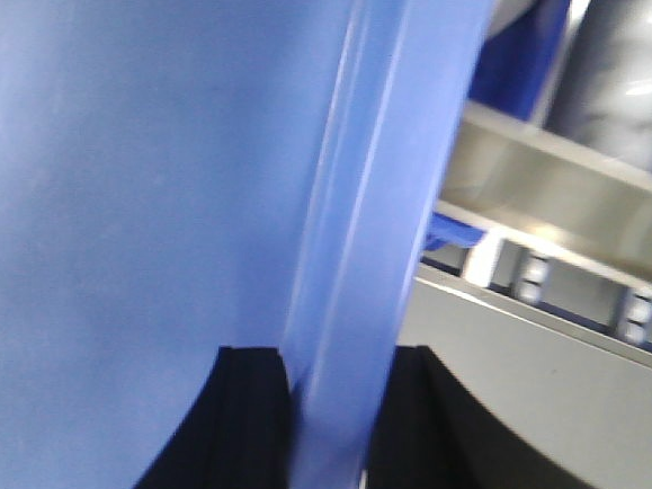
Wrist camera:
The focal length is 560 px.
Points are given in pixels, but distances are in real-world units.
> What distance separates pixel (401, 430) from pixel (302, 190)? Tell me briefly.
The distance is about 0.079 meters.
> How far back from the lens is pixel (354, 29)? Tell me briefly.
I'd estimate 0.143 meters.
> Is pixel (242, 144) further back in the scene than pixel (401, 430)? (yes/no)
Yes
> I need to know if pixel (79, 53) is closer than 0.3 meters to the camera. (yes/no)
Yes
